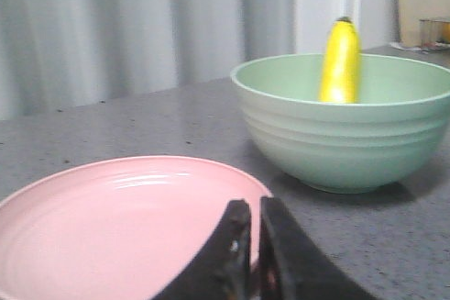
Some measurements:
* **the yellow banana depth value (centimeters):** 45.5
